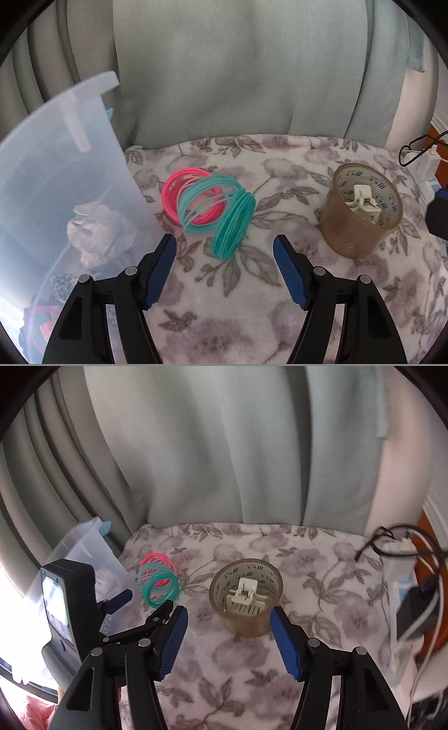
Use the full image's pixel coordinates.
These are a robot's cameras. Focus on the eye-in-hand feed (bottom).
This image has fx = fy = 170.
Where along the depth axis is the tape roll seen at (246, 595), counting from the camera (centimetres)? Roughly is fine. 20 cm
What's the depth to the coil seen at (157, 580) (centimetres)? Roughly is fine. 23 cm
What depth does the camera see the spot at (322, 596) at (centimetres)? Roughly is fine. 21 cm
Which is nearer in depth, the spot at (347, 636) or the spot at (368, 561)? The spot at (347, 636)
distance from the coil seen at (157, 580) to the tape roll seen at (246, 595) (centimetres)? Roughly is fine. 13 cm
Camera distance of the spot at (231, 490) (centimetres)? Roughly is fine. 29 cm
